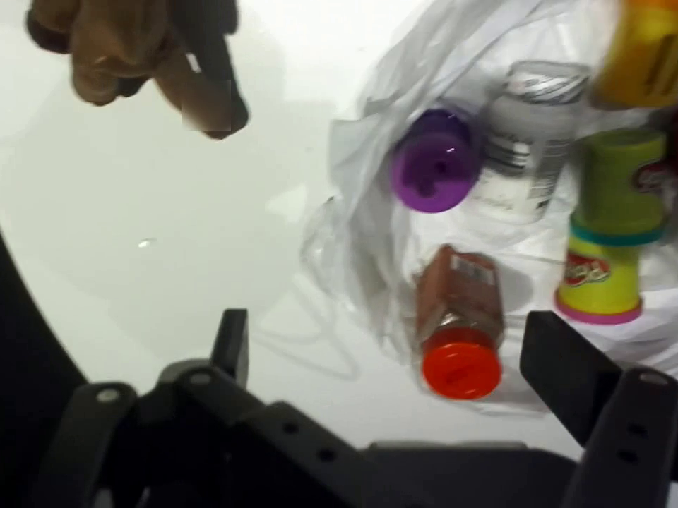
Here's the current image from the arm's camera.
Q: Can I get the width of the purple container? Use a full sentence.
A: The width across the purple container works out to 1.9 in.
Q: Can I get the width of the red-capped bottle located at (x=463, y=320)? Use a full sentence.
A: The width across the red-capped bottle located at (x=463, y=320) works out to 2.1 in.
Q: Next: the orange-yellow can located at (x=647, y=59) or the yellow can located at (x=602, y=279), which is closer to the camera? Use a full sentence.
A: In this photo, of the orange-yellow can located at (x=647, y=59) and the yellow can located at (x=602, y=279), the one closer to the camera is the orange-yellow can.
